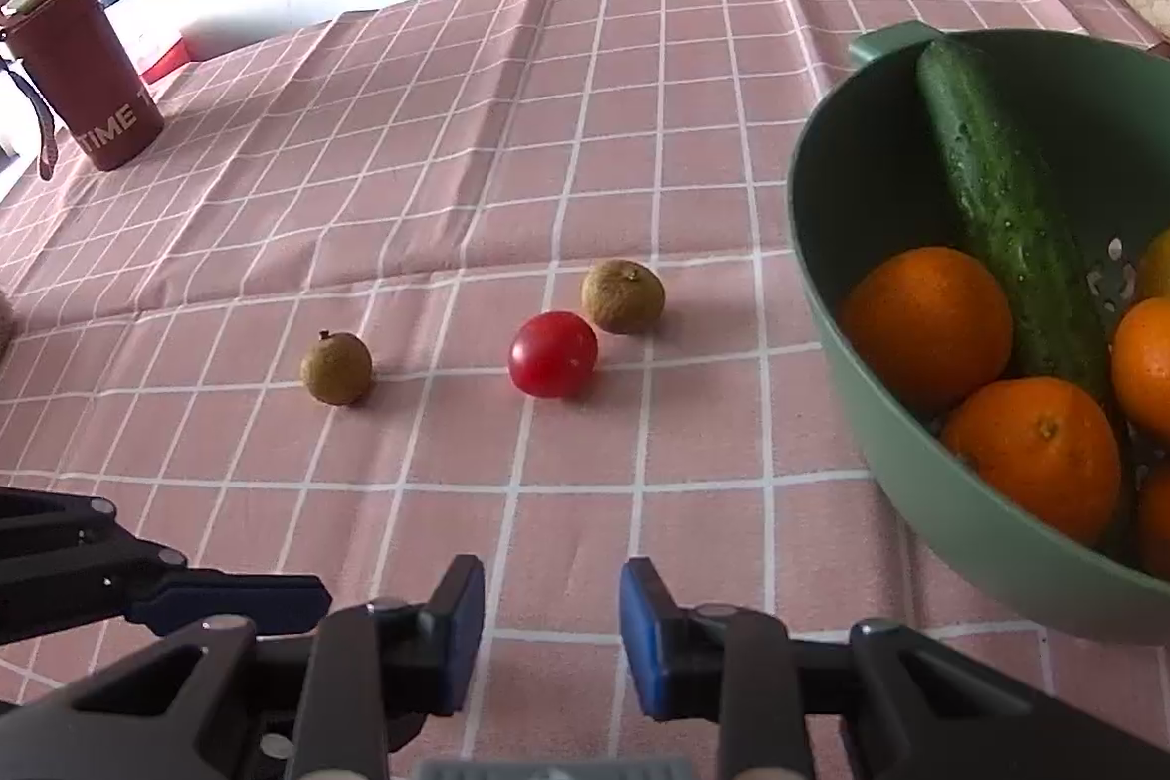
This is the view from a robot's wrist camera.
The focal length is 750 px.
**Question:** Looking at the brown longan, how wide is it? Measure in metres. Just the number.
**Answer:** 0.027

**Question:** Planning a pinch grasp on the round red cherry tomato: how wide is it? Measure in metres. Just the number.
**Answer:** 0.028

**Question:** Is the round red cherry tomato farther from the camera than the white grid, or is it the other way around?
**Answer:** white grid

